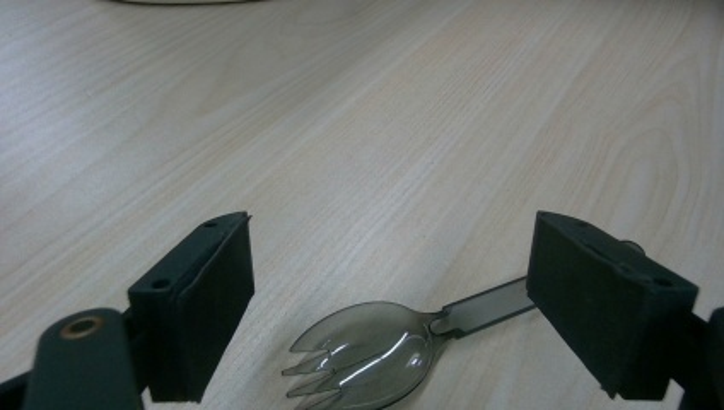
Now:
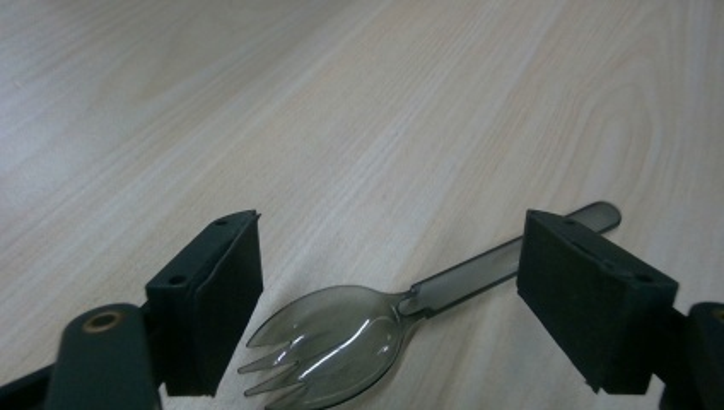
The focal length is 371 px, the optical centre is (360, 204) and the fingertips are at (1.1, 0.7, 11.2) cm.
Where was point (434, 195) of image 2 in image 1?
[466, 223]
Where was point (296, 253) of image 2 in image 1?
[335, 268]
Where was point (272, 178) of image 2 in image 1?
[315, 196]
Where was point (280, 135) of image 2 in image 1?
[324, 157]
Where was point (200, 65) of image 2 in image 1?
[252, 86]
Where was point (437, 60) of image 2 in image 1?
[473, 95]
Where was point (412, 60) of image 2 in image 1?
[449, 93]
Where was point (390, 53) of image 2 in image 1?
[428, 85]
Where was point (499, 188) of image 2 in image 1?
[527, 221]
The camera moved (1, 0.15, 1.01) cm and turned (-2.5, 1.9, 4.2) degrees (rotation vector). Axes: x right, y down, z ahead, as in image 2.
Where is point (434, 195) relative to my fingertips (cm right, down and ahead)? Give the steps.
Match in image 1: (466, 223)
Lens distortion: small
With the camera's turn undone = (466, 223) rotated by (2.5, -1.9, -4.2) degrees = (453, 199)
Shift in x = 453 − 434 = 19 px
Pixels from centre = 453 − 360 = 93 px
Depth = (focal length × move right − pixels from centre × move ahead) / shift = (371 × 1 − 93 × 1.01) / 19 = (371 − 93.93) / 19 = 277.07 / 19 = 14.6 cm
Right of the camera = (x − centre x) × depth / focal length = (434 − 360) × 14.6 / 371 = 2.9 cm
Down from the camera = (y − centre y) × depth / focal length = (195 − 204) × 14.6 / 371 = -0.4 cm
Offset = (right, down, depth) − fingertips = (2.9, -0.4, 14.6) − (1.1, 0.7, 11.2) = (1.8, -1.1, 3.4) cm
If I closed now, would that point be between the fingertips? no
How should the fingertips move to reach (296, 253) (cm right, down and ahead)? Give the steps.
Match in image 1: (335, 268)
Lens distortion: small
With the camera's turn undone = (335, 268) rotated by (2.5, -1.9, -4.2) degrees = (327, 254)
Shift in x = 327 − 296 = 31 px
Pixels from centre = 327 − 360 = -33 px
Depth = (focal length × move right − pixels from centre × move ahead) / shift = (371 × 1 − (-33) × 1.01) / 31 = (371 − (-33.33)) / 31 = 404.33 / 31 = 13.0 cm
Right of the camera = (x − centre x) × depth / focal length = (296 − 360) × 13.0 / 371 = -2.2 cm
Down from the camera = (y − centre y) × depth / focal length = (253 − 204) × 13.0 / 371 = 1.7 cm
Offset = (right, down, depth) − fingertips = (-2.2, 1.7, 13.0) − (1.1, 0.7, 11.2) = (-3.3, 1.0, 1.8) cm
If I closed now, would that point be between the fingertips? maybe
